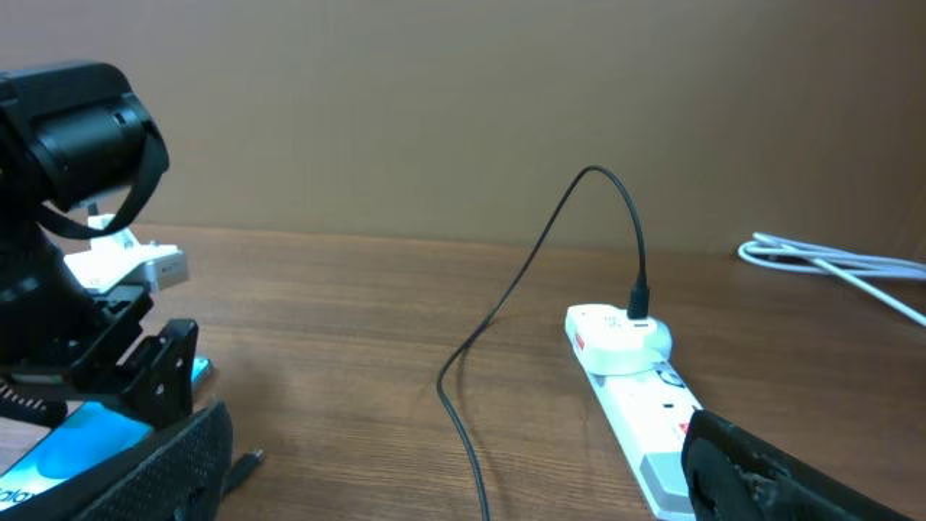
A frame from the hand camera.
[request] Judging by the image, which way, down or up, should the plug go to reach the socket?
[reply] up
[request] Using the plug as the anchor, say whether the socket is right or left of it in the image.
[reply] right
